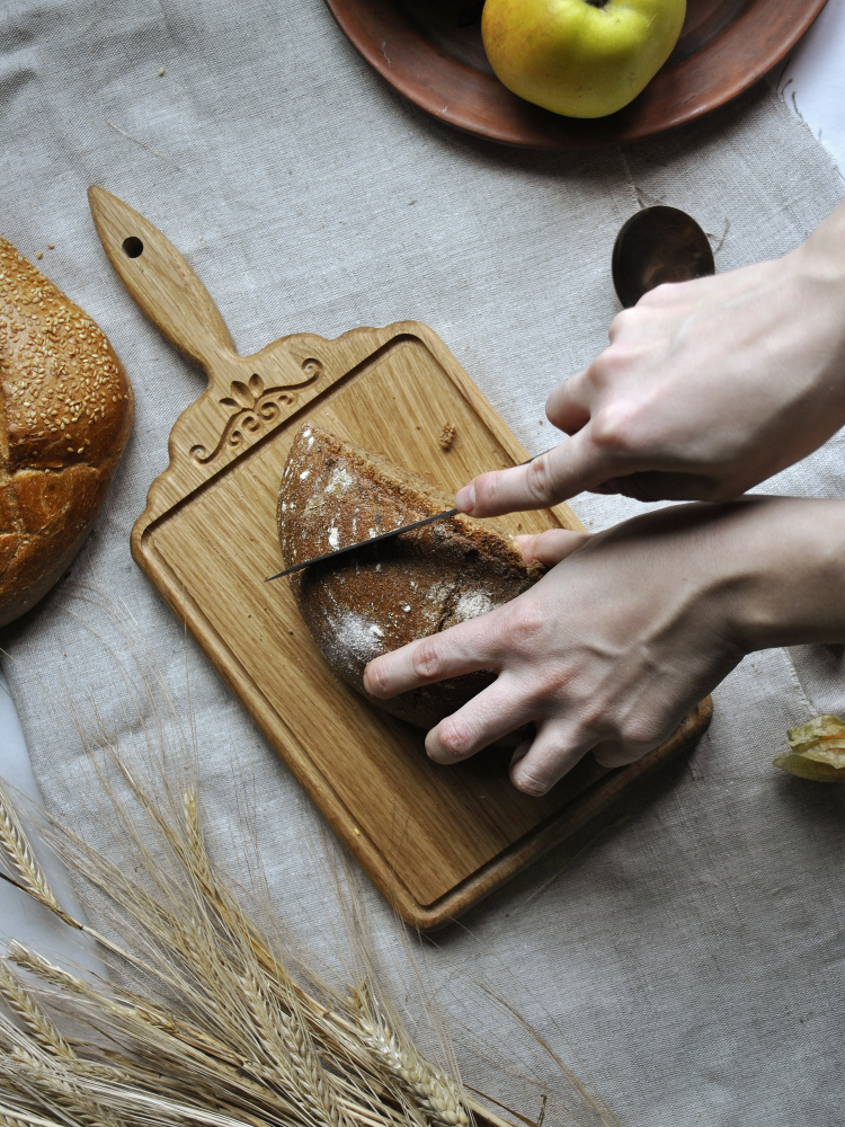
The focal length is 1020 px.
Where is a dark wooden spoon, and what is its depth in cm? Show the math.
Location: (658, 253)
Edges: (613, 275), (702, 231)
Apparent size = √((702 - 613)² + (275 - 231)²) = 99 px
Actual size ≈ 5.5 cm
Depth = focal length × actual size / apparent size = 1020 × 5.5 / 99 = 56.7 cm
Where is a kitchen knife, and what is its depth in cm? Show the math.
Location: (374, 539)
Edges: (266, 582), (548, 451)
Apparent size = √((548 - 266)² + (582 - 451)²) = 311 px
Actual size ≈ 14.6 cm
Depth = focal length × actual size / apparent size = 1020 × 14.6 / 311 = 47.9 cm
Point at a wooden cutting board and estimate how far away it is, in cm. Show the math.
Location: (264, 622)
Edges: (100, 188), (478, 898)
Apparent size = √((478 - 100)² + (898 - 188)²) = 804 px
Actual size ≈ 43.7 cm
Depth = focal length × actual size / apparent size = 1020 × 43.7 / 804 = 55.4 cm
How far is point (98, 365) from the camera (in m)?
0.548
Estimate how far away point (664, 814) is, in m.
0.559
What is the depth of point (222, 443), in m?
0.562
